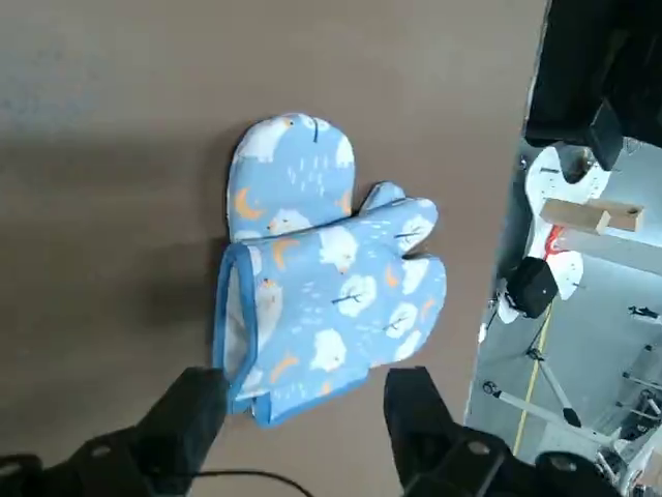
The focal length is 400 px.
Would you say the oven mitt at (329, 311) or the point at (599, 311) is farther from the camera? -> the point at (599, 311)
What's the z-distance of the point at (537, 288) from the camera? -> approximately 182.4 centimeters
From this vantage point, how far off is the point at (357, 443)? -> approximately 47.2 centimeters
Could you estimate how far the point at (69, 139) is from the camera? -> approximately 22.5 centimeters
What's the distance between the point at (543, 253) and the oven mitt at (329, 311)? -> approximately 193.0 centimeters
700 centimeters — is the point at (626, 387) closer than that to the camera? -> yes
